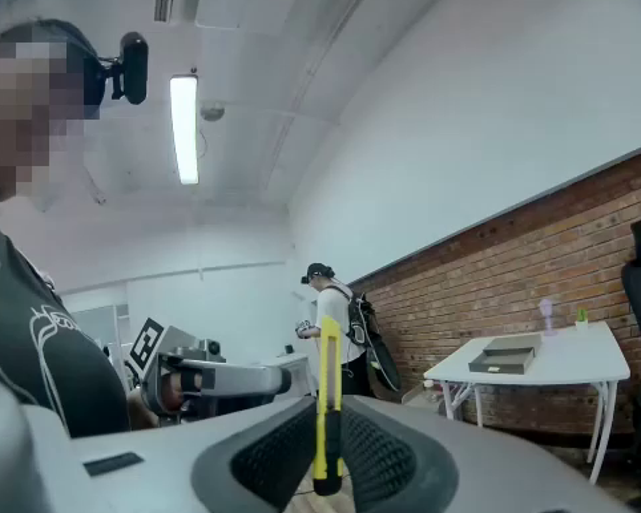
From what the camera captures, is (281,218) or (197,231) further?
(281,218)

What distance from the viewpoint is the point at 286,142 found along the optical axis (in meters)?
2.197

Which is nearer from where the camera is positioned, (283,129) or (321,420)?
(321,420)

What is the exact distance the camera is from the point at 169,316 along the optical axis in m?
2.092

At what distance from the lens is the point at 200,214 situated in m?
2.694

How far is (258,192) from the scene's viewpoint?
2.849 m

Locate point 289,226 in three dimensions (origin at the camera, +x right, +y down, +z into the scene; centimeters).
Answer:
(-49.0, -47.4, 318.4)

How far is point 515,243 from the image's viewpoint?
82.7 cm

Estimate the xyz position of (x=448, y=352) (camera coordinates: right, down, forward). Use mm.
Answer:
(906, 654, 1147)

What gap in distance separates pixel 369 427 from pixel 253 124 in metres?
2.444

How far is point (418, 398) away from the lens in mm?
1184

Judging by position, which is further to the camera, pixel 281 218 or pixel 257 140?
pixel 281 218

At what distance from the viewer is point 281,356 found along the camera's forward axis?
7.781 feet

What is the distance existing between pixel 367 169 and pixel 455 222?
2.976 ft

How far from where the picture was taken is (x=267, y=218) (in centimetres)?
309.8

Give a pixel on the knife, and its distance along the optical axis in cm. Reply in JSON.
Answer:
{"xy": [329, 394], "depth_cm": 9.8}

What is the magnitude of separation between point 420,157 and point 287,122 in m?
1.437

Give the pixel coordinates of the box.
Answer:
(508, 359)

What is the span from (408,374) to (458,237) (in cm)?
119.2
